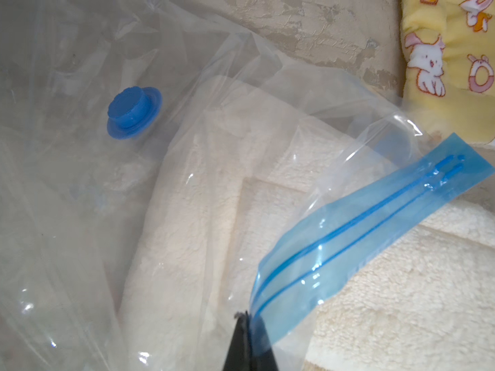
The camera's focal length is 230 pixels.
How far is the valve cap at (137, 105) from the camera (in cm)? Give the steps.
Physical size ≈ 6.1 cm
Opposite edges: (108, 132), (156, 88)
Size in the image = √((156 - 108)² + (132 - 88)²) = 65 px
Depth = focal length · physical size / size in the image = 230 · 6.1 / 65 = 21.6 cm
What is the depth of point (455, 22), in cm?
31.7
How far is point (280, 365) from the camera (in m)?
0.14
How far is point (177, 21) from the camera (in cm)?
24.3
